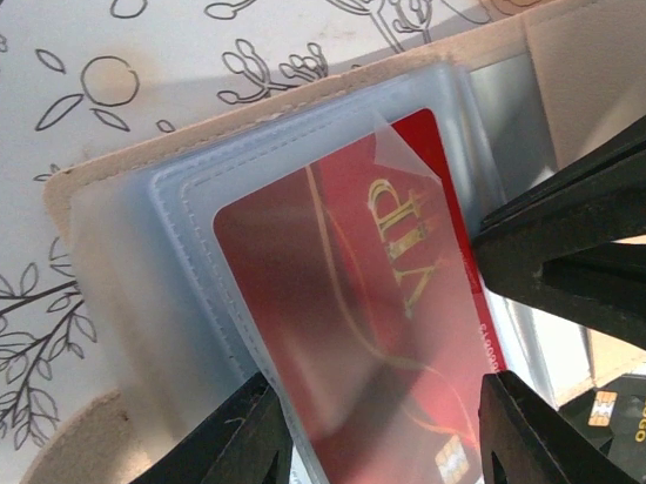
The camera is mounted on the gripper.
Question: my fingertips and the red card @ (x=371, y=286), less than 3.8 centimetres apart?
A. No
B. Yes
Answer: B. Yes

